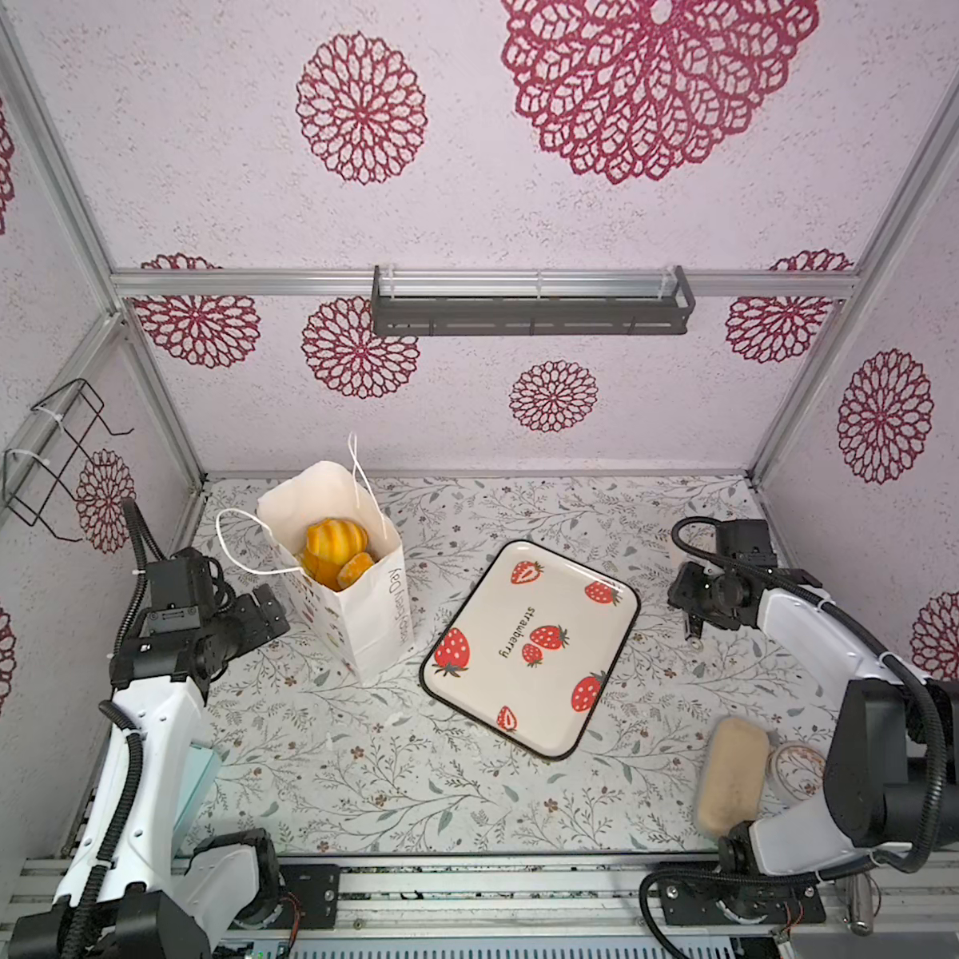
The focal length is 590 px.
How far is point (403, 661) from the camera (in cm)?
97.2
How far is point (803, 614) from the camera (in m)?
0.591
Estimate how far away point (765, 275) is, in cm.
95.3
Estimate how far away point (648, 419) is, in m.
1.191
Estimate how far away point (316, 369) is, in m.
1.093
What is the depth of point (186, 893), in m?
0.529
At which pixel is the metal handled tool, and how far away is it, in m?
(864, 909), 0.733 m
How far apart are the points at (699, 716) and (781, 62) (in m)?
0.890
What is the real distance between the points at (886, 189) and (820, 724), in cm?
79.2
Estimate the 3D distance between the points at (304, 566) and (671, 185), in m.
0.776
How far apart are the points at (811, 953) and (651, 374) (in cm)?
89.6
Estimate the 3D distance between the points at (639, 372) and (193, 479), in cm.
92.5
